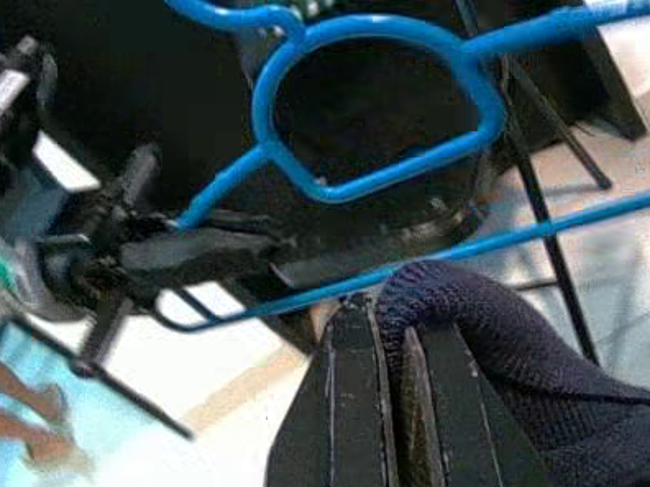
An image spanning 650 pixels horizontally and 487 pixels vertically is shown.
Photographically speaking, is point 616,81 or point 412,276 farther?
point 616,81

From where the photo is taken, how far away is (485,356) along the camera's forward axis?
10.6 cm

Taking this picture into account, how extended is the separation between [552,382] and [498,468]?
4.1cm

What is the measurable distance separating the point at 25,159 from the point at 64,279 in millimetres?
53

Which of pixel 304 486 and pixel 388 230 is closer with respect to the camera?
pixel 304 486

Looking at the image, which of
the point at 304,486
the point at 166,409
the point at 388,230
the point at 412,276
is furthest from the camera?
the point at 166,409

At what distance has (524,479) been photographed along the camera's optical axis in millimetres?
72

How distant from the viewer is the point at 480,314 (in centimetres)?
10.2

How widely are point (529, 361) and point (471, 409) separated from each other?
0.108 feet

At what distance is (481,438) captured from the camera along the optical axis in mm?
76

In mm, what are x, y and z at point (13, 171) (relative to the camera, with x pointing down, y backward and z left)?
(-30, -269, 127)

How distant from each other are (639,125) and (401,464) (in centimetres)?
117.6

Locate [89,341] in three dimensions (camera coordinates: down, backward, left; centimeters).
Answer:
(4.2, -28.8, 10.2)

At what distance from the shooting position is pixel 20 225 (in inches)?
11.15

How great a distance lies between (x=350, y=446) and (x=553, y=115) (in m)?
0.991

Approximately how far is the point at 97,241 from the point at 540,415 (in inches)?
8.55

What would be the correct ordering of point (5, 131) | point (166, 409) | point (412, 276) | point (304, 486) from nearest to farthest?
point (304, 486), point (412, 276), point (5, 131), point (166, 409)

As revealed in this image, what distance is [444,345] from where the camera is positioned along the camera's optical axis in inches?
3.55

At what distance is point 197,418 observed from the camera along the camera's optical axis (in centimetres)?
136.4

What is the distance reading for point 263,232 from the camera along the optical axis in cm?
28.8

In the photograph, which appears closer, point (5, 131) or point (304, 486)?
point (304, 486)

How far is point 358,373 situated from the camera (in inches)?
3.32

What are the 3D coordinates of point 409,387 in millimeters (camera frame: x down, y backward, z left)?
(18, -86, -11)
